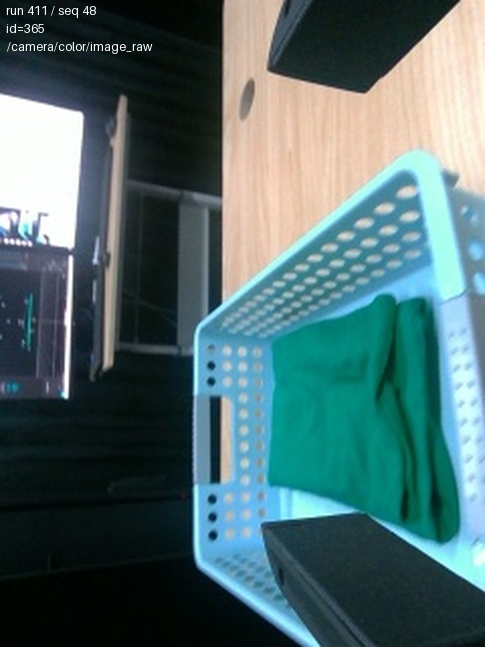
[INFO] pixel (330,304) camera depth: 34 cm.
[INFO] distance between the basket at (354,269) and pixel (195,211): 194 cm.
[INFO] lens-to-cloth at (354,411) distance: 29 cm.
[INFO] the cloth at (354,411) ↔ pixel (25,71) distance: 260 cm.
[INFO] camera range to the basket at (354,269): 28 cm.
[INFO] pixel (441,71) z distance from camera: 28 cm.
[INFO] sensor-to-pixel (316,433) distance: 32 cm.
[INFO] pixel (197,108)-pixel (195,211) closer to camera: Pixel (195,211).
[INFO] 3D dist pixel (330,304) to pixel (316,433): 10 cm.
